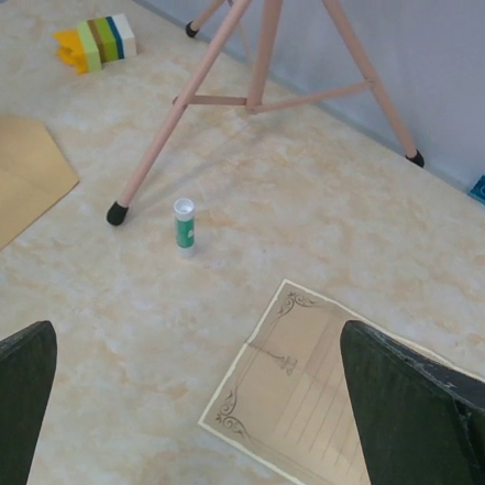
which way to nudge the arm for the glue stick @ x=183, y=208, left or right left
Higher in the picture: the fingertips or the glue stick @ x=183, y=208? the glue stick @ x=183, y=208
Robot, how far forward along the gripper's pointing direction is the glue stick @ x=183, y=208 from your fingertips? approx. 26.8 centimetres
